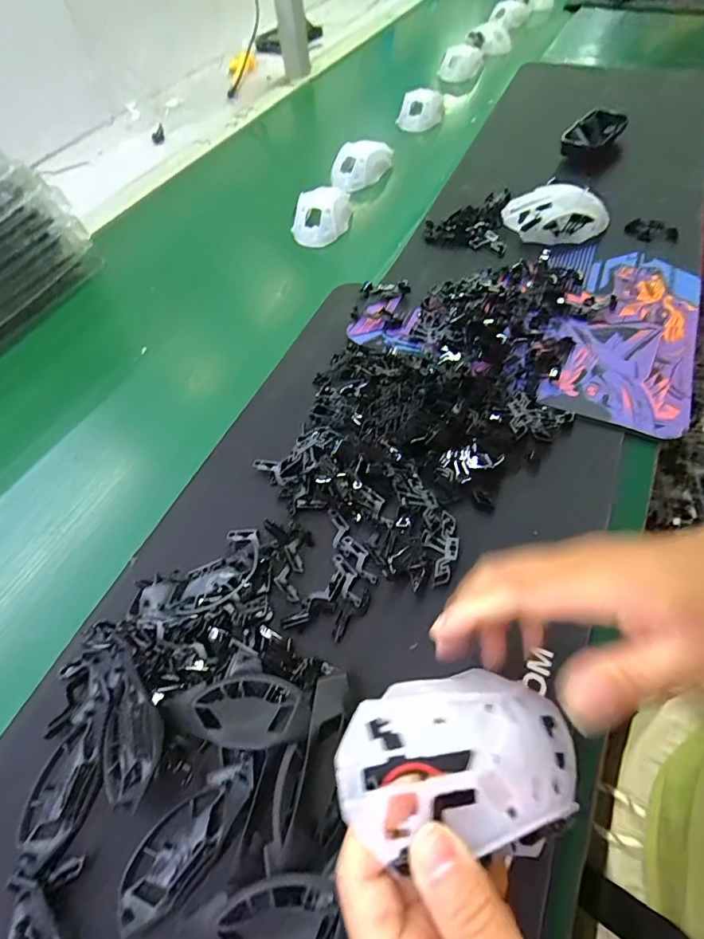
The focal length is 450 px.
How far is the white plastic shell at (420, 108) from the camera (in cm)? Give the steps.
Edge pixels: (399, 112), (444, 112)
True size: about 7.1 cm
Apparent size = 444 - 399 = 45 px
Depth = focal length * true size / apparent size = 450 * 7.1 / 45 = 71.0 cm
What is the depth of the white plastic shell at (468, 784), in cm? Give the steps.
Edge pixels: (333, 769), (576, 769)
True size: about 9.9 cm
Apparent size = 576 - 333 = 243 px
Depth = focal length * true size / apparent size = 450 * 9.9 / 243 = 18.3 cm
